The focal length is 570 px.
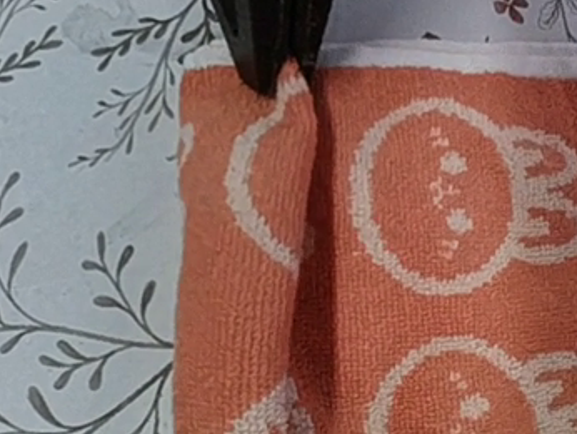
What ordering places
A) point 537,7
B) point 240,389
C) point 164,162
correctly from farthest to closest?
point 537,7 > point 164,162 > point 240,389

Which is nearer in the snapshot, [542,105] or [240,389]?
[240,389]

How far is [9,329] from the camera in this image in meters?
0.132

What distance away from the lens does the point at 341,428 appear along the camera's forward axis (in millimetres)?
121

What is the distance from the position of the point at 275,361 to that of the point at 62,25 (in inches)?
4.70

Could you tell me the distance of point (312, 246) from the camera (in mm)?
133

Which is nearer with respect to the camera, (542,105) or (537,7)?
(542,105)

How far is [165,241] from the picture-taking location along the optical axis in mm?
143

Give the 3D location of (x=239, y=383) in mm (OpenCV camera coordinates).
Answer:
(-9, 31, 104)

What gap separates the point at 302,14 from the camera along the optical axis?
0.398 ft

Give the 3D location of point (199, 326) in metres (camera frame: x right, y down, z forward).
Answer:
(-0.017, 0.022, 0.110)

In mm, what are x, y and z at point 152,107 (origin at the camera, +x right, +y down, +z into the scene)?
(-37, -30, 152)

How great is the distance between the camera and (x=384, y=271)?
134 mm

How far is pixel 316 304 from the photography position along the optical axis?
12.9cm

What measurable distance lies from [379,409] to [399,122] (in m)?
0.070

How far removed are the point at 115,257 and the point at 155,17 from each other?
0.074 metres

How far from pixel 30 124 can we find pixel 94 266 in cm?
4.6

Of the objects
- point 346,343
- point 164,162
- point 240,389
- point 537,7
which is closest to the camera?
point 240,389

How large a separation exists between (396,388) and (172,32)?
115mm

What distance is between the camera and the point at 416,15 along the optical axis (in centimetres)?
16.9

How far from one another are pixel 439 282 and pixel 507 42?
3.37 inches

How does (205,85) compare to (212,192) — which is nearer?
(212,192)

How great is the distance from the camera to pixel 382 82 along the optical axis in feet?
0.479
